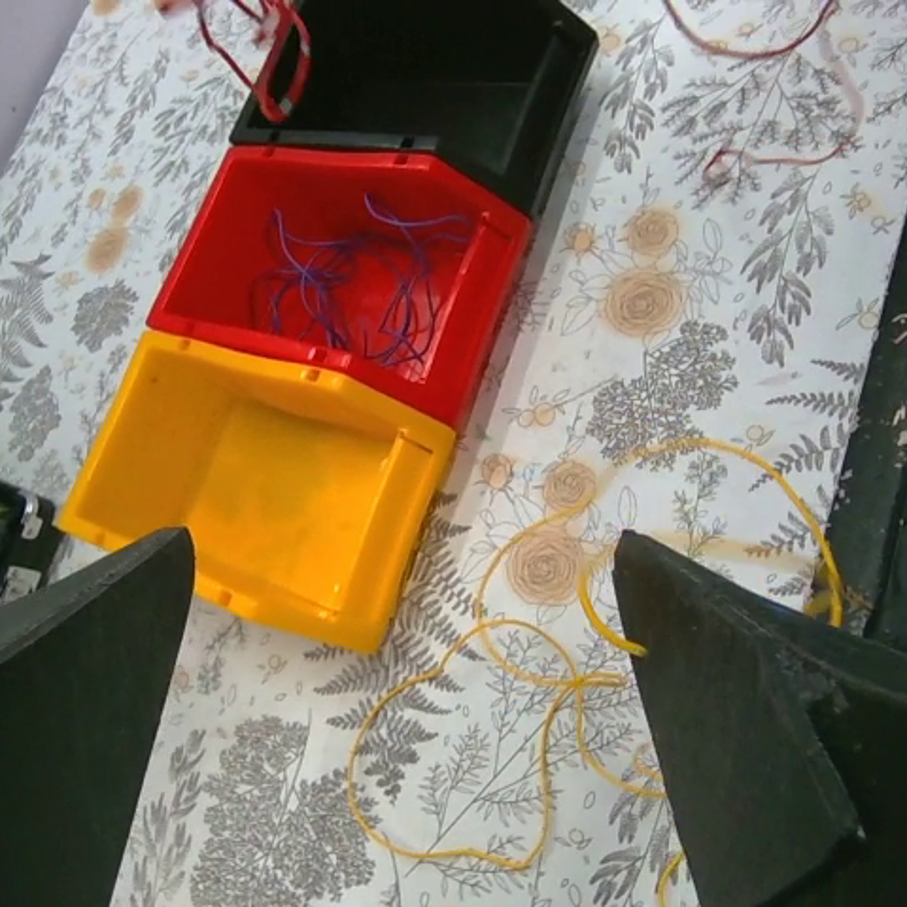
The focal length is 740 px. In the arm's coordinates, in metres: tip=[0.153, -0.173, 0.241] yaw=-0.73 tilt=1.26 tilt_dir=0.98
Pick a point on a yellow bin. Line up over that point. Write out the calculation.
Yellow bin: pixel (301, 477)
Spot straight below the gripper: (589, 654)
Error right in the picture ≈ -0.158 m
Error up in the picture ≈ 0.105 m
Picture right, in the arm's axes = (cos(yaw), sin(yaw)) = (cos(-0.73), sin(-0.73)) = (0.745, -0.667)
Picture up, in the arm's axes = (-sin(yaw), cos(yaw)) = (0.667, 0.745)
Move = error right × picture right + error up × picture up = -0.158 × (0.745, -0.667) + 0.105 × (0.667, 0.745) = (-0.048, 0.184) m
Target = tip + move = (0.153, -0.173) + (-0.048, 0.184) = (0.105, 0.011) m
Distance to move = √((-0.048)² + 0.184²) = 0.190 m
Lined up before moving (within 0.02 m)? 0.190 ≥ 0.02, so no
